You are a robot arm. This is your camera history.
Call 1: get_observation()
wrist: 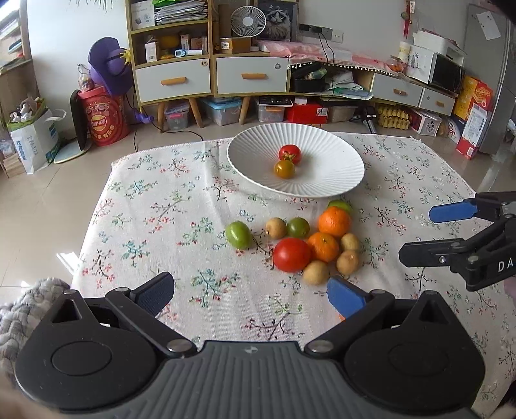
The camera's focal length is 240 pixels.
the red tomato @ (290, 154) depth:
14.1 inches
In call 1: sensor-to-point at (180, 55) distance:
35.5 inches
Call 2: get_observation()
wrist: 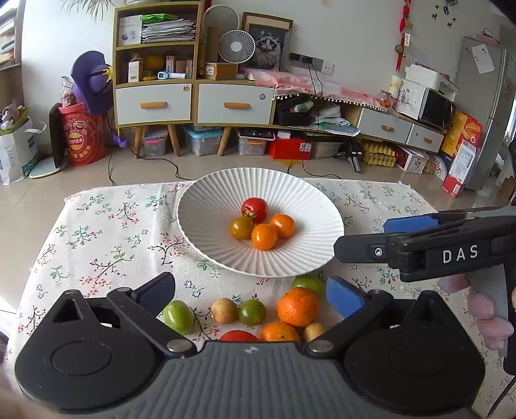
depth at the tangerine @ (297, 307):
8.0 inches
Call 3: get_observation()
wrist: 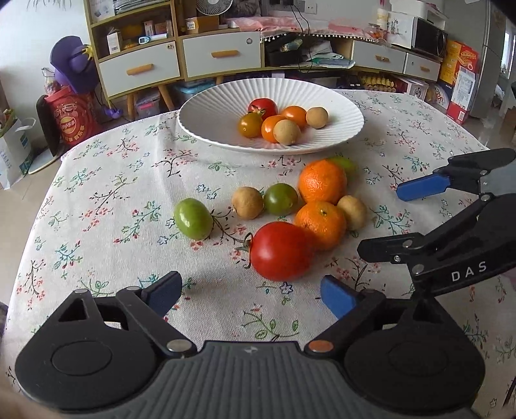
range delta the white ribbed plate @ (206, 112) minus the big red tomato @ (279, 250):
5.0 inches
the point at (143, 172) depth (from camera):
9.4 inches
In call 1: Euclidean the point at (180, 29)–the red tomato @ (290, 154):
44.0 inches
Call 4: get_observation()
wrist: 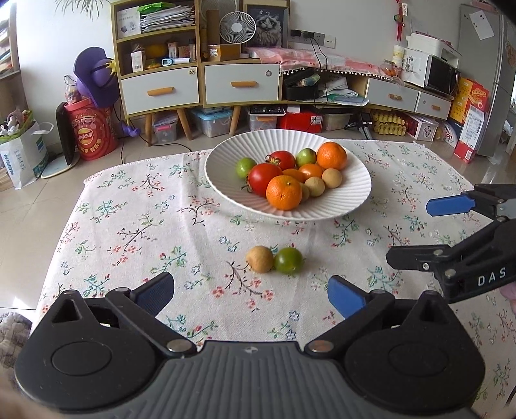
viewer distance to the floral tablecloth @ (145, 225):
10.4 inches
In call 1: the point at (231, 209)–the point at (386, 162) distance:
13.3 inches
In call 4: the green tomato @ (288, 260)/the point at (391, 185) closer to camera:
the green tomato @ (288, 260)
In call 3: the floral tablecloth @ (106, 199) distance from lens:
8.5 inches
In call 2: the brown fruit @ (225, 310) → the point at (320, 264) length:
4.1 inches
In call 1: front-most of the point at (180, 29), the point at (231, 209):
the point at (231, 209)
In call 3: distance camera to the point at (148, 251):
6.8 inches
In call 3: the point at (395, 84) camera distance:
49.7 inches
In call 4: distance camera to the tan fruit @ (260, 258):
8.3 inches
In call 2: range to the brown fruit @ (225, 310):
8.2 inches
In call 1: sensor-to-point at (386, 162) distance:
16.7 inches
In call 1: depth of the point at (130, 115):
45.3 inches
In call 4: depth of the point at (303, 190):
10.3 inches
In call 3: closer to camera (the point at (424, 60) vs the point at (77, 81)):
the point at (77, 81)
